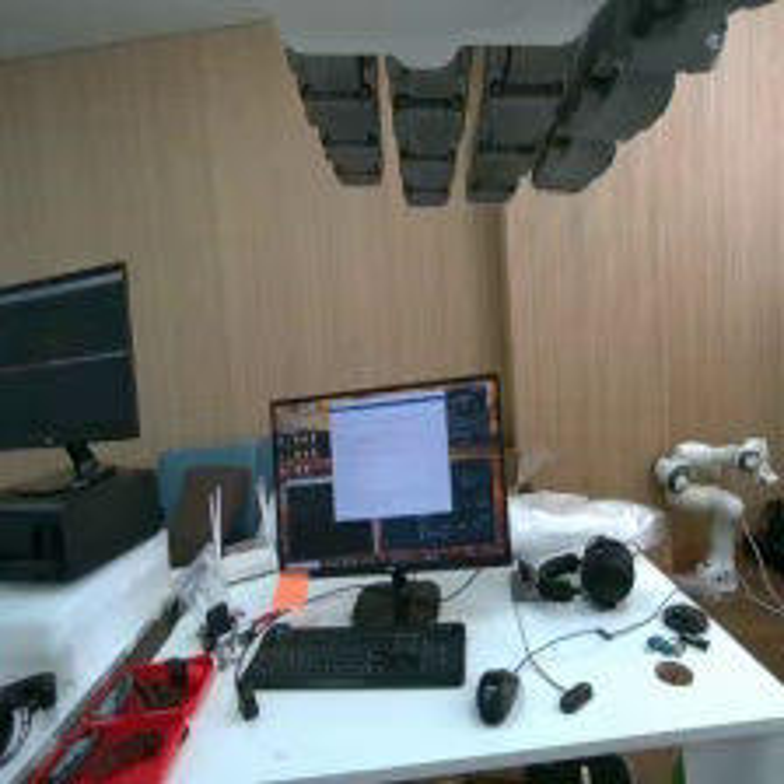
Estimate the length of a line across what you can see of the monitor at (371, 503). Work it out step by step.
True span ≈ 52.9 cm
Edges: (279, 510), (506, 495)
Apparent span = √((506 − 279)² + (510 − 495)²) = 227 px
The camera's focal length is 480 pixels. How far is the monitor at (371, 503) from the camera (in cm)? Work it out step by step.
Distance from the camera = focal length × true span / apparent span = 480 × 52.9 / 227 = 111.9 cm
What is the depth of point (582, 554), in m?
1.14
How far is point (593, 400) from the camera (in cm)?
260.6
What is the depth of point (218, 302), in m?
2.82
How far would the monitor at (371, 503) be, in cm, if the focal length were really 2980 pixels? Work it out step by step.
Distance from the camera = focal length × true span / apparent span = 2980 × 52.9 / 227 = 694.5 cm
